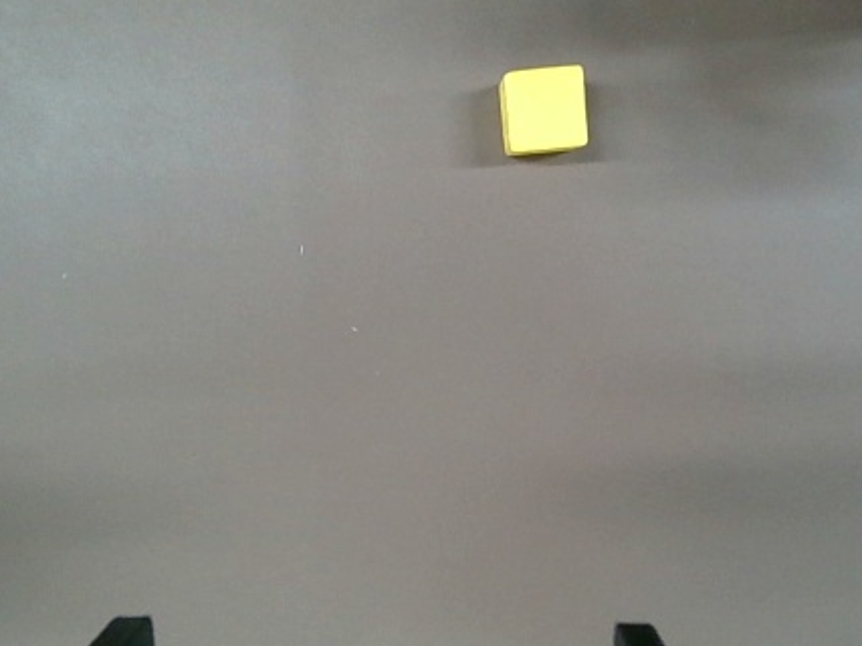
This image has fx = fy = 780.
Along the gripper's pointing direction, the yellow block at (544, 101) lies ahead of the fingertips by 34.4 centimeters.
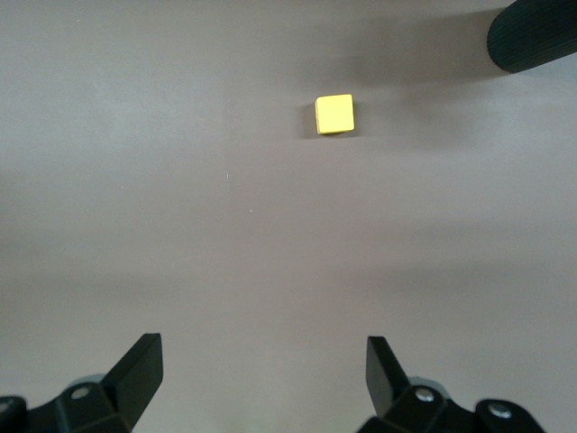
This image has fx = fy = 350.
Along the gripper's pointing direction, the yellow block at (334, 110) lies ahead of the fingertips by 34.7 centimeters.
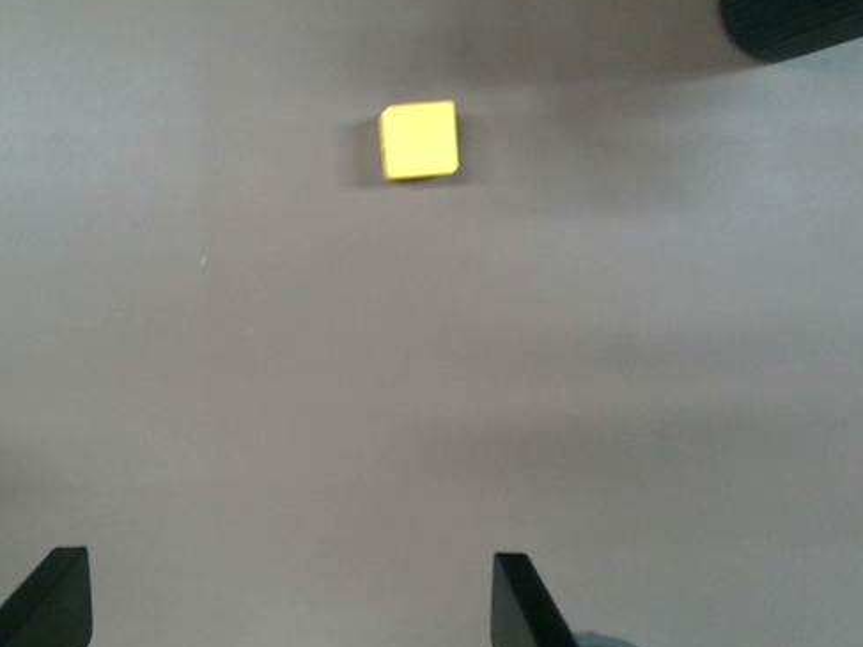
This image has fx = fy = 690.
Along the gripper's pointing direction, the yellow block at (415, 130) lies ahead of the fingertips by 33.8 centimeters.
